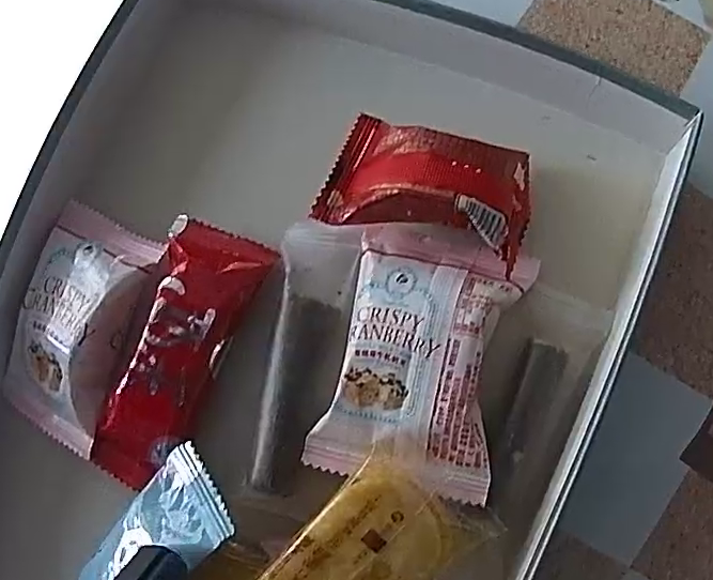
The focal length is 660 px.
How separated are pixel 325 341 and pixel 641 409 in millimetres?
107

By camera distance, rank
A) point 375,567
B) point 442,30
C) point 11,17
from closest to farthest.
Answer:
point 375,567 < point 442,30 < point 11,17

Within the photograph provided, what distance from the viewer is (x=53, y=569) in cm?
22.4

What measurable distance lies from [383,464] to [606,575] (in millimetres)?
86

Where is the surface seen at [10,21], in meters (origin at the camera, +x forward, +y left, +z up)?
(0.337, 0.213, 0.164)

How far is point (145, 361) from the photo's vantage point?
209 mm

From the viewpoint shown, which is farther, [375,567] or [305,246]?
[305,246]

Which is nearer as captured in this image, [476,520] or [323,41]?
[476,520]

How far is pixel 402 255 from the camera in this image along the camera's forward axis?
8.25 inches

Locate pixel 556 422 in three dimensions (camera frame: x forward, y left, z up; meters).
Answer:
(0.194, -0.061, -0.040)

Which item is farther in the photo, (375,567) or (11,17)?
(11,17)

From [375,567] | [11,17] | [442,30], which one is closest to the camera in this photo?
[375,567]

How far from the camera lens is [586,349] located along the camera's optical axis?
19.7cm

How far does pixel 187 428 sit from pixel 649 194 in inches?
6.89

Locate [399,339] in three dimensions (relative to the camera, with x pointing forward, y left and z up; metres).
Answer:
(0.195, -0.013, -0.015)

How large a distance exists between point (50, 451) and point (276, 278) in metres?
0.112

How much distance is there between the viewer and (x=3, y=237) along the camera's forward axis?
216 mm

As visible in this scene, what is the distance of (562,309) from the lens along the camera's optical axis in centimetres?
20.3

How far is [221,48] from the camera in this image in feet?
0.816

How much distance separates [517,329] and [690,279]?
64 millimetres

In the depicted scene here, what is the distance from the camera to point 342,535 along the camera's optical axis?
18.0cm

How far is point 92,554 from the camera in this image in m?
0.222

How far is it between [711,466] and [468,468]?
86 millimetres
